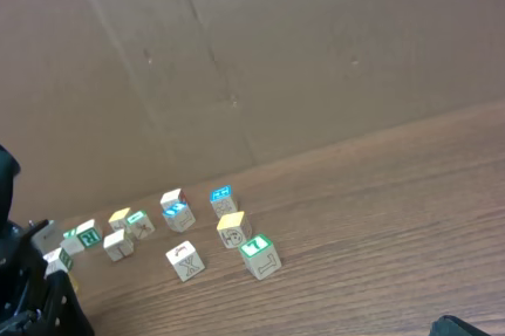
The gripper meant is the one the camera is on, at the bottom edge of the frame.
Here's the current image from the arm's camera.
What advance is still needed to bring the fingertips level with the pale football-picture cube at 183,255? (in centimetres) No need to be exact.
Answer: 29 cm
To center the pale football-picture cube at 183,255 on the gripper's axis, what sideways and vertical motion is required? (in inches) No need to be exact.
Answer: Left 3 in, then down 7 in
